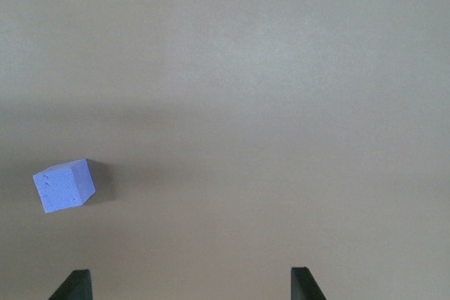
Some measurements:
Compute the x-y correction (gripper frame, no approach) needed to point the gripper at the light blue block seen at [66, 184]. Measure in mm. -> Left 204 mm, down 31 mm.
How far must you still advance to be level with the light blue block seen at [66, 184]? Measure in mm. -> 332 mm.
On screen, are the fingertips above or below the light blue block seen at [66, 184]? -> Below.
